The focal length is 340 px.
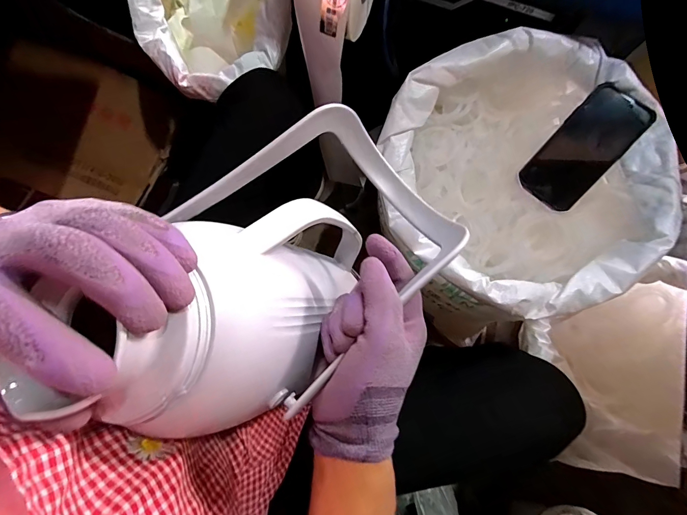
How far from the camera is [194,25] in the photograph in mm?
613

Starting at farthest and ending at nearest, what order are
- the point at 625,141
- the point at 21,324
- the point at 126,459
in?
the point at 625,141
the point at 126,459
the point at 21,324

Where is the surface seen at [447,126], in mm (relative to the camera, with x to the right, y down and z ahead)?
(156, -197, 515)

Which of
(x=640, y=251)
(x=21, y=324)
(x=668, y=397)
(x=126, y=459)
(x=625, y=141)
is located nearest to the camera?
(x=21, y=324)

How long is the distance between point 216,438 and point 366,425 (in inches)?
6.27

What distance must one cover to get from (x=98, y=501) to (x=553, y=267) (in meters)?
0.519

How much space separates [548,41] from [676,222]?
267mm

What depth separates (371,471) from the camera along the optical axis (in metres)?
0.224

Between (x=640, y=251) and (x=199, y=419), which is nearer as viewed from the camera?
(x=199, y=419)

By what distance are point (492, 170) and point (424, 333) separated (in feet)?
1.134

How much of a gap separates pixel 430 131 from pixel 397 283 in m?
0.332

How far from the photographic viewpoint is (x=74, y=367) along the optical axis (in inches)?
5.58

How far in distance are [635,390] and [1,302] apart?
823mm

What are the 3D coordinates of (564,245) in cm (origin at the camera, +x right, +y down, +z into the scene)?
(30.4, -1.6, 47.2)

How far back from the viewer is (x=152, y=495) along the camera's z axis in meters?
0.202

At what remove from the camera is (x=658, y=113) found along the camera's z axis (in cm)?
43.6

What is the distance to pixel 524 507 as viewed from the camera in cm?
80.4

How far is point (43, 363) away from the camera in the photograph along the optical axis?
0.455ft

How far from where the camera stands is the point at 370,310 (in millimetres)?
227

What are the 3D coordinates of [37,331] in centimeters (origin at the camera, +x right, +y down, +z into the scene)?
(-12.6, 3.1, 14.1)

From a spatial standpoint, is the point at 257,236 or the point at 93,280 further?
the point at 257,236

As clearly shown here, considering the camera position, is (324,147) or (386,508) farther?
(324,147)

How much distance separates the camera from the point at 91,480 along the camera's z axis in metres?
0.195
